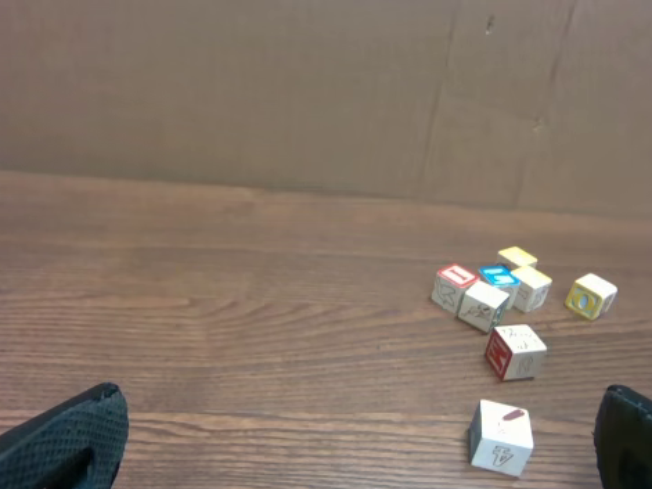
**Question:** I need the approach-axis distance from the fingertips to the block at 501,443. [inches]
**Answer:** Moving straight along its axis, the tool tip reaches the level of the block at 501,443 after 4.6 in.

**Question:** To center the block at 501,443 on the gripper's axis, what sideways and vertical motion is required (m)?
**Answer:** To line the gripper up with the block at 501,443 in its own frame, it should move 0.087 m right and 0.146 m down.

